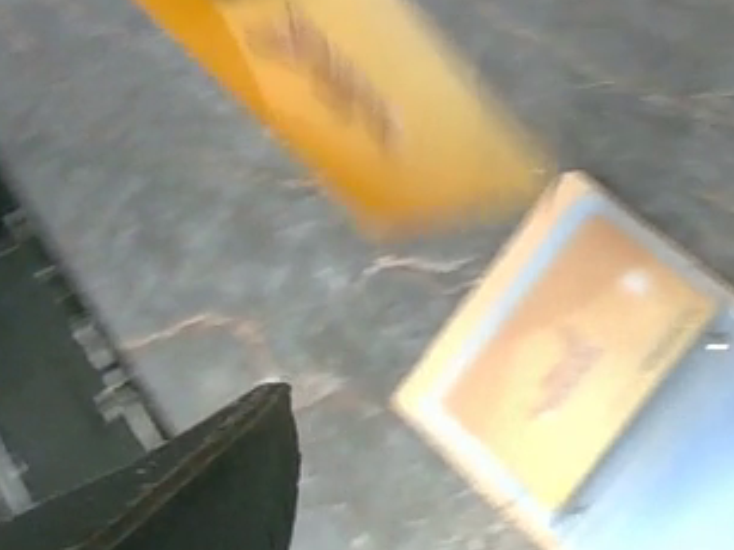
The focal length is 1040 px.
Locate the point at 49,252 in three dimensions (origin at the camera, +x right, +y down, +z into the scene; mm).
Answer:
(-135, -10, 488)

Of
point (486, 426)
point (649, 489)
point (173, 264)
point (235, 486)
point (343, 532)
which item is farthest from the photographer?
point (173, 264)

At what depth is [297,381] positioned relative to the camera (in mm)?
400

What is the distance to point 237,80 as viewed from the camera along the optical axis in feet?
0.597

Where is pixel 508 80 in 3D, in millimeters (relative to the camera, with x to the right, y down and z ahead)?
(54, -73, 386)

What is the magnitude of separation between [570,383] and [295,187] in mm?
149

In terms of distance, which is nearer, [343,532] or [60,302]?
[343,532]

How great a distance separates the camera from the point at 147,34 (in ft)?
1.614

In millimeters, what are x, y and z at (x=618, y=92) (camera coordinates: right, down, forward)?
(90, -65, 360)

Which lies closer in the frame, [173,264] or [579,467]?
[579,467]

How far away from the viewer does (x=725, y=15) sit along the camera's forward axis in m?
0.345

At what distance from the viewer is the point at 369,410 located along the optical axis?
0.381 metres

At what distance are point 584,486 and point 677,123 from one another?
0.419ft

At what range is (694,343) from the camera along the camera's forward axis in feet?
1.034

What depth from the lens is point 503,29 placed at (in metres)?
0.392

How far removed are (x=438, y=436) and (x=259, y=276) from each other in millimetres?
106

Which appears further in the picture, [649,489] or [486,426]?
[486,426]

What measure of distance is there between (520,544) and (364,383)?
0.278 ft

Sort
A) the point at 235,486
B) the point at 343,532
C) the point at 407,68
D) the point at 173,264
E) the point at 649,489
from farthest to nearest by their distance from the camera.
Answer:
the point at 173,264 > the point at 343,532 > the point at 649,489 > the point at 407,68 > the point at 235,486

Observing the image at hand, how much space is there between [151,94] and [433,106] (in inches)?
12.76

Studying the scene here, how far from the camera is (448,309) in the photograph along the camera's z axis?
374 millimetres

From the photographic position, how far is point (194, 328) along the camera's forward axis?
1.421ft

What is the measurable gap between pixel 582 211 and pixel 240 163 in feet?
0.521
